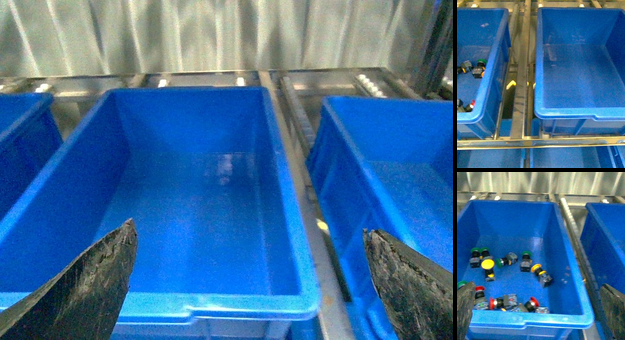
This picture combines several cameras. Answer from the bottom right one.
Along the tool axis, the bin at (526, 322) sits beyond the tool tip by 73 mm.
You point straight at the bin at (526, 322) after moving 2 mm left and 141 mm down.
